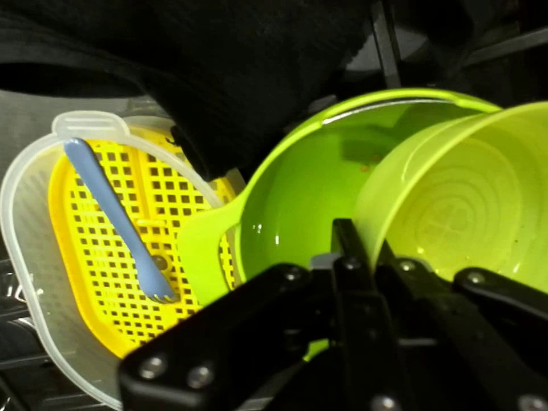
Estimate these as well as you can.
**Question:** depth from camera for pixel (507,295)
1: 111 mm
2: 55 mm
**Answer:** 1

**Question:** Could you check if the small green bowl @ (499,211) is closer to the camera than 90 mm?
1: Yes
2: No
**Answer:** 2

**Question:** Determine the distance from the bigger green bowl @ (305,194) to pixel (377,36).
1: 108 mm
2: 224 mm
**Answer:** 1

